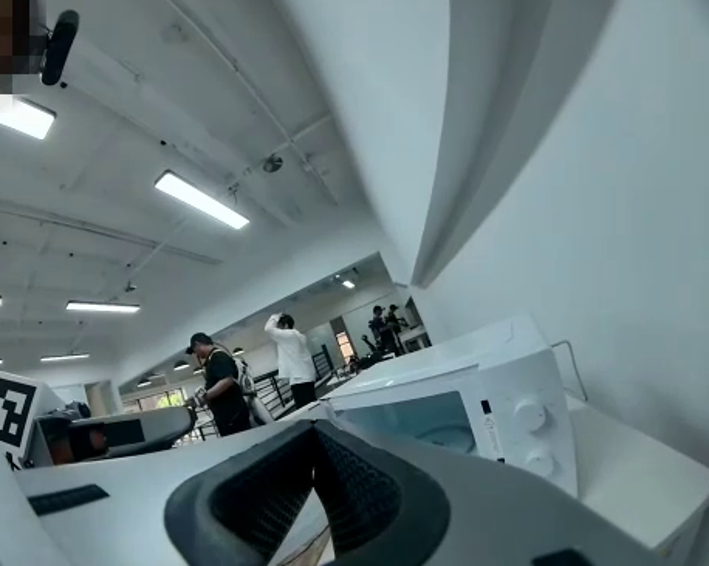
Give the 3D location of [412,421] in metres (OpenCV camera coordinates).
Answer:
(0.171, 0.379, 0.583)

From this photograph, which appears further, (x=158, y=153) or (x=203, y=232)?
(x=203, y=232)

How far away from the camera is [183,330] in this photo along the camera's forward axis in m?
3.635

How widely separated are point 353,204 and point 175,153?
90.72 inches

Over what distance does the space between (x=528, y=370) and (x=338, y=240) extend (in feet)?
10.409

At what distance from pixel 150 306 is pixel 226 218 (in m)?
3.625

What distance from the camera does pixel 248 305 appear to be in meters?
3.471

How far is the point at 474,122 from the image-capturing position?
0.493 m

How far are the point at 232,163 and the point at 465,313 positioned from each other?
7.964ft

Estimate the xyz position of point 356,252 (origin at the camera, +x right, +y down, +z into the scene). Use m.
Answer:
(0.035, -0.415, 3.227)

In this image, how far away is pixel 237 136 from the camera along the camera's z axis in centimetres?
185.9

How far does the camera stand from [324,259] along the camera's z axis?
3307mm

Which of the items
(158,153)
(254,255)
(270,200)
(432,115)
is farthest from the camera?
(254,255)

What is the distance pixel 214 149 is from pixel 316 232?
1822 mm

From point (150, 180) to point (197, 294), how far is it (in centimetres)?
244.8

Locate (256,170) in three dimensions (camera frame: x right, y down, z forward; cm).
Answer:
(-100.5, -121.6, 224.8)

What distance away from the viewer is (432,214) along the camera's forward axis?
3.164 feet

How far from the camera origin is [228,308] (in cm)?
354.1

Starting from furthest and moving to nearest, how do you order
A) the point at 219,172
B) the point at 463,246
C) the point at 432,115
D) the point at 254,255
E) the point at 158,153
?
the point at 254,255, the point at 219,172, the point at 158,153, the point at 463,246, the point at 432,115

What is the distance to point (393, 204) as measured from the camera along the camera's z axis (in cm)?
154.5

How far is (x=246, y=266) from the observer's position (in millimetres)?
3574

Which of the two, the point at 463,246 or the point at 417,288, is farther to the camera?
the point at 417,288

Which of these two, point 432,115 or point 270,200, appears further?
point 270,200
